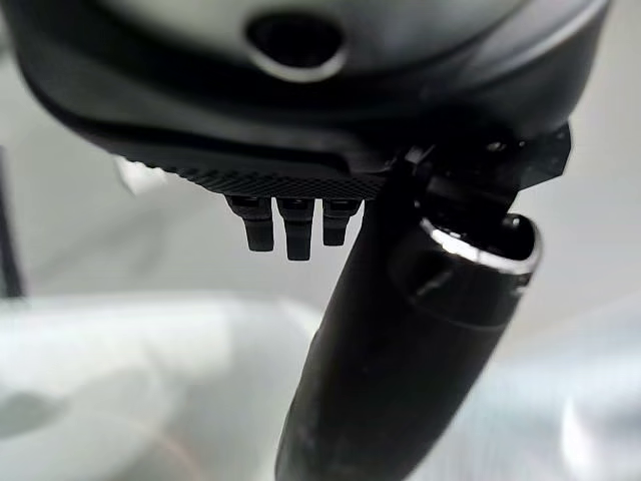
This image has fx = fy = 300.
Input: I'd like the distance from the camera to the point at x=404, y=370. I need it in centimetres. Leave out the unit.
Output: 7
Input: Report the point-to-point distance between the point at x=397, y=439 and the point at x=26, y=373. I need it in centimetres. Leave out the unit.
Output: 20
Input: Who is nearer to the camera, the point at x=65, y=34 or the point at x=431, y=335?
Output: point at x=65, y=34
Input: What's nearer the camera in this picture, the point at x=472, y=258 or the point at x=26, y=373?
Output: point at x=472, y=258
Input: Depth reading at the point at x=375, y=407, in centimetres? Leave out the unit.
Output: 8
Input: Give the depth of the point at x=397, y=439 relative to the camera. I need it in centimetres. Leave out the unit.
Output: 8
